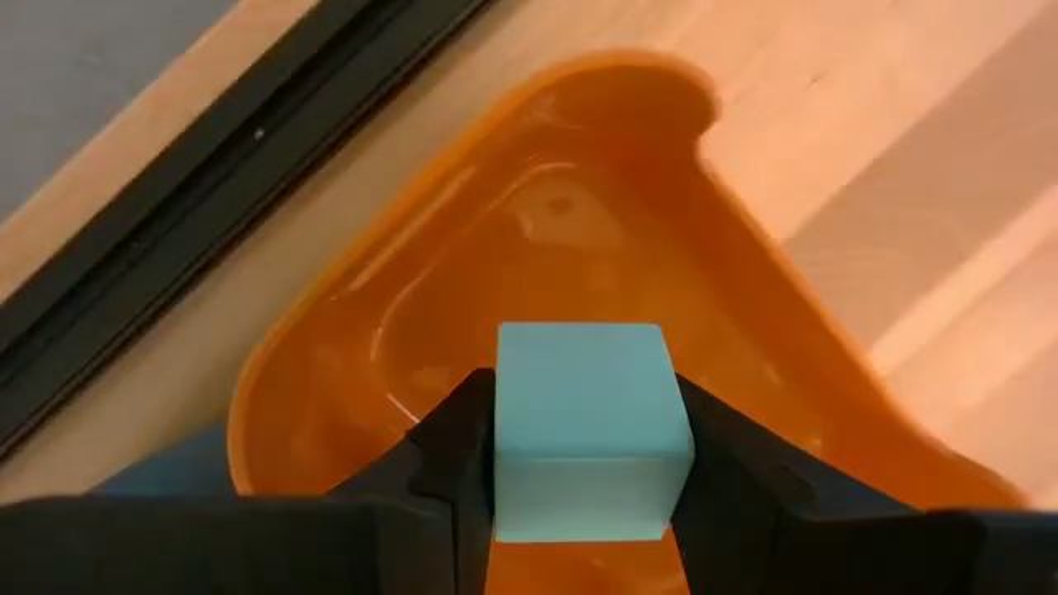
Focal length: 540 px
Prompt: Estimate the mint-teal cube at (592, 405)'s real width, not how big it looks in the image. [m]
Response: 0.029m.

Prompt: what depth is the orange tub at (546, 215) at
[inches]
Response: 5.7in.

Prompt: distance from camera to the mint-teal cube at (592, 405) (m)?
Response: 0.085m.

